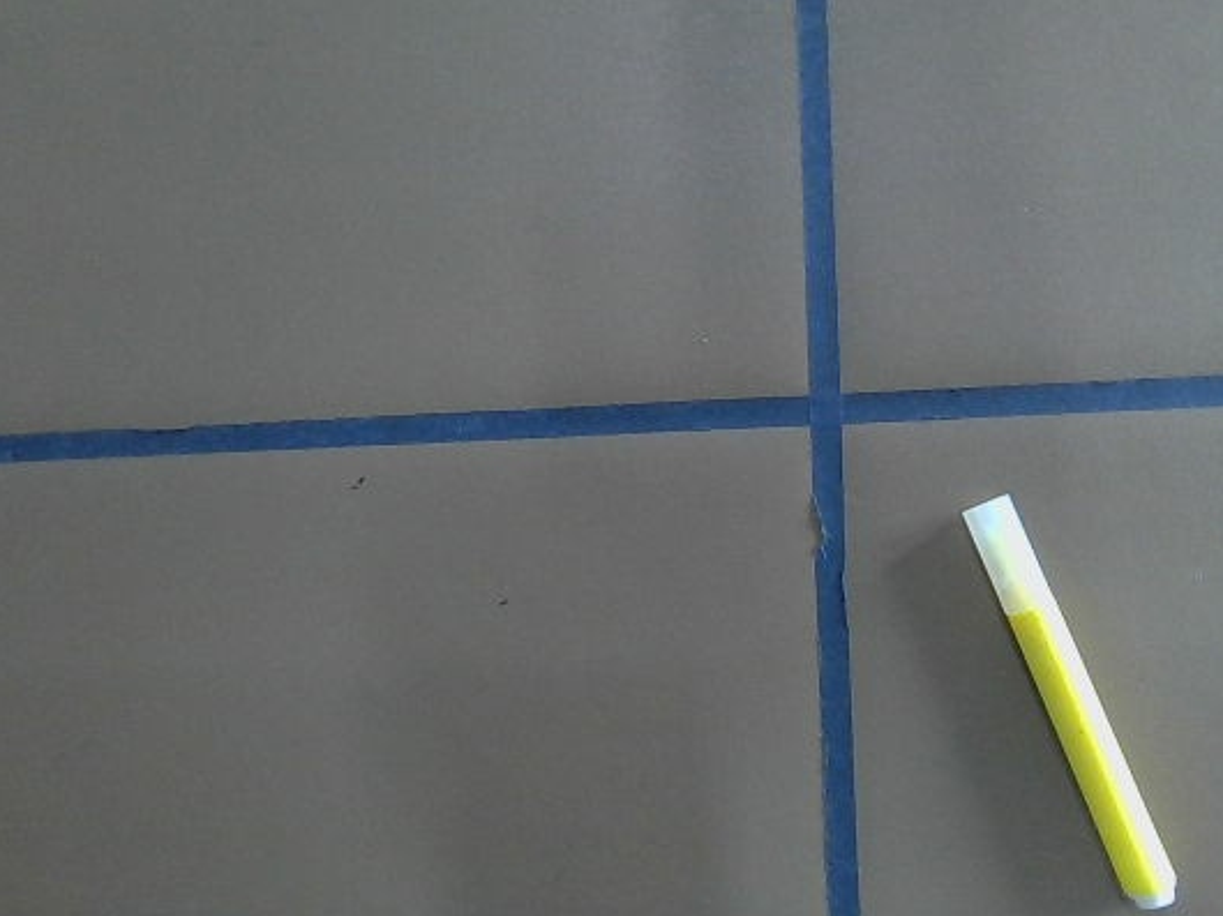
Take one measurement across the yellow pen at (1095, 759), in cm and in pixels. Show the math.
Real span ≈ 13.3 cm
Edge pixels: (985, 504), (1160, 908)
Span in the image = √((1160 − 985)² + (908 − 504)²) = 440 px
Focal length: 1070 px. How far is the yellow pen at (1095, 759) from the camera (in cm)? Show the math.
Depth = focal length × real span ÷ span in the image = 1070 × 13.3 ÷ 440 = 32.3 cm
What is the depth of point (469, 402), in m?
0.361
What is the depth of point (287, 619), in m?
0.363
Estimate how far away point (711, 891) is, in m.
0.345
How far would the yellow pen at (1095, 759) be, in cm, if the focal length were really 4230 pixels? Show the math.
Depth = focal length × real span ÷ span in the image = 4230 × 13.3 ÷ 440 = 127.9 cm
